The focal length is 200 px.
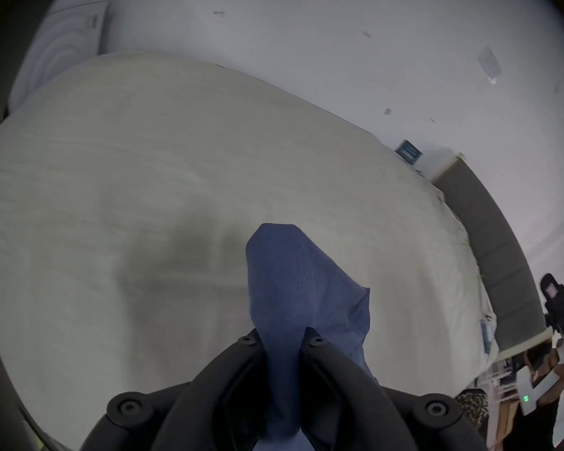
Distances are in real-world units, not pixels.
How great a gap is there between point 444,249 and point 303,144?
62.9 cm

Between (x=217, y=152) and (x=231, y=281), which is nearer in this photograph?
(x=231, y=281)

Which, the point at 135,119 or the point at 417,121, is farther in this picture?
the point at 417,121

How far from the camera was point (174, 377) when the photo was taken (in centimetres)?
13.1

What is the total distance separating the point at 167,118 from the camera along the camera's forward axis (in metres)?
0.320

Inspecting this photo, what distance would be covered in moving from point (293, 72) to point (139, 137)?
84.2 cm

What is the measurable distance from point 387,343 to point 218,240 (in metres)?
0.303

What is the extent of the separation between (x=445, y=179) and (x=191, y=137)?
4.668 feet

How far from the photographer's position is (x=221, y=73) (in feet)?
2.011

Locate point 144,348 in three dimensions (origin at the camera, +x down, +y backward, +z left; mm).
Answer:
(112, -135, 130)

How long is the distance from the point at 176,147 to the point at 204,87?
1.052 feet

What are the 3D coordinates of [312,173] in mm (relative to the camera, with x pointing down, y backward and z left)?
(-110, -409, -64)

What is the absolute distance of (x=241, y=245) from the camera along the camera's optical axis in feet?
0.805

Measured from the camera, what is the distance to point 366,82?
79.2cm

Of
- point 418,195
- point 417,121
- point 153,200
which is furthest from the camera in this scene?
point 417,121

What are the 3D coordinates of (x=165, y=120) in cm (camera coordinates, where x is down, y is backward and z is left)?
(-20.8, -31.4, 22.4)

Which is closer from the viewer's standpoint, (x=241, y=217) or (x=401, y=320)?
(x=241, y=217)

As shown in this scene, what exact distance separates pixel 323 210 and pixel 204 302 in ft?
0.833

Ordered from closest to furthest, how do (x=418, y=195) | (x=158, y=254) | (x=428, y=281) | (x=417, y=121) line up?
(x=158, y=254)
(x=428, y=281)
(x=418, y=195)
(x=417, y=121)

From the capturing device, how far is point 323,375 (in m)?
0.063

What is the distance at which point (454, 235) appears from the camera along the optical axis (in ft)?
2.367

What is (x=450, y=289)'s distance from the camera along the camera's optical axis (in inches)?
18.23

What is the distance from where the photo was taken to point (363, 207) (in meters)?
0.431
